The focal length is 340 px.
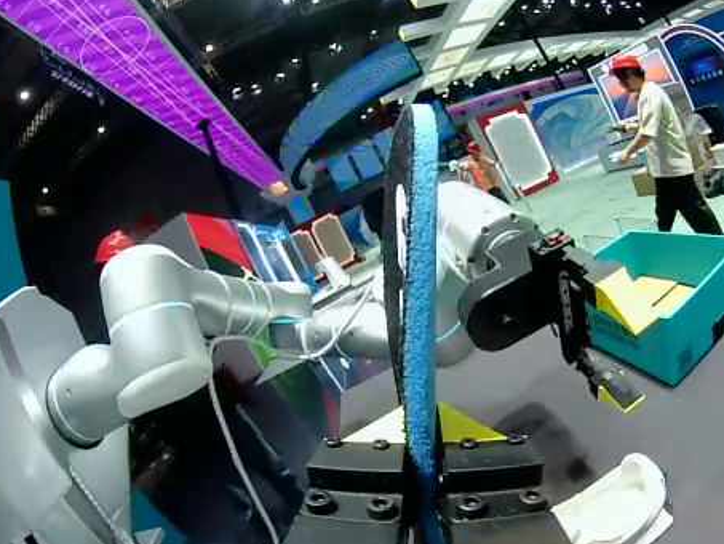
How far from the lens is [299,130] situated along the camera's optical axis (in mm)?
7892

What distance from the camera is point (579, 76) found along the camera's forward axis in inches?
257.50

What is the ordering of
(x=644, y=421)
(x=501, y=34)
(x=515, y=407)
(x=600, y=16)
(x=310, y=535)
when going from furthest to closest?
1. (x=501, y=34)
2. (x=600, y=16)
3. (x=515, y=407)
4. (x=644, y=421)
5. (x=310, y=535)

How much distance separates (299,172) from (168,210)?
11.216 feet

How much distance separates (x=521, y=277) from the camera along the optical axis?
0.827ft

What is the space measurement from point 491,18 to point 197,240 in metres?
7.876

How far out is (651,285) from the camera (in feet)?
2.013

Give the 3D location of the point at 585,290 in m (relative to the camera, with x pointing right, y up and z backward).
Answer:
(0.140, -0.011, -0.181)

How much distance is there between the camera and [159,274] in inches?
14.28

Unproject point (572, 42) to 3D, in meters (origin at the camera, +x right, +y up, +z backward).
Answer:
(5.011, 6.055, -5.955)

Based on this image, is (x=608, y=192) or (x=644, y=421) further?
(x=608, y=192)

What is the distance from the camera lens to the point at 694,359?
1.107ft

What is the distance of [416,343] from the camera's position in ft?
0.271

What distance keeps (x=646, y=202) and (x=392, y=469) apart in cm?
478.8

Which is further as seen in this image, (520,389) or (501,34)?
(501,34)

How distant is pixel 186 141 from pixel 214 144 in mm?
781

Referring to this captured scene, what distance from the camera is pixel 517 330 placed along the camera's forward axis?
0.266 m

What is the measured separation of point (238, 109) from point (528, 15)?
7465 mm

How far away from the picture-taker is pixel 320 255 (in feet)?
26.708

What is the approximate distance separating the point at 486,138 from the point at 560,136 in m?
1.876

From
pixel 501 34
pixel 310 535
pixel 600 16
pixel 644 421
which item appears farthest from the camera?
pixel 501 34

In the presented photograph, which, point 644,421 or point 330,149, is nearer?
point 644,421

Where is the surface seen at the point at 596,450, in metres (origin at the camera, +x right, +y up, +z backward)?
(0.336, -0.268, -0.361)
